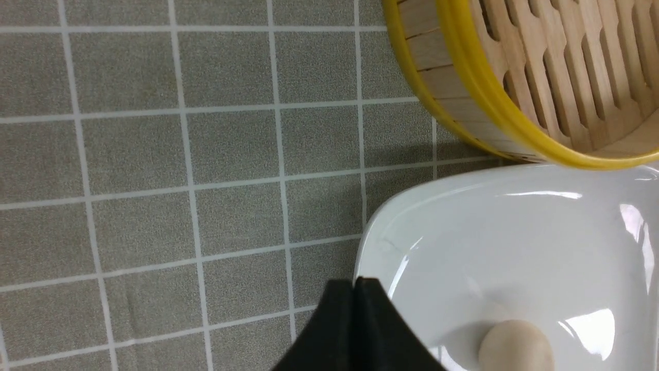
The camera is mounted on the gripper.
the spot at pixel x=625, y=99 distance from lens: 0.287 m
Euclidean distance the spot at pixel x=637, y=192 to the spot at pixel x=560, y=227: 0.077 m
the spot at pixel x=27, y=214 depth (from camera): 0.222 m
lens-to-spot at pixel x=191, y=33 distance: 0.232 m
camera range to the spot at pixel x=346, y=337: 0.087 m
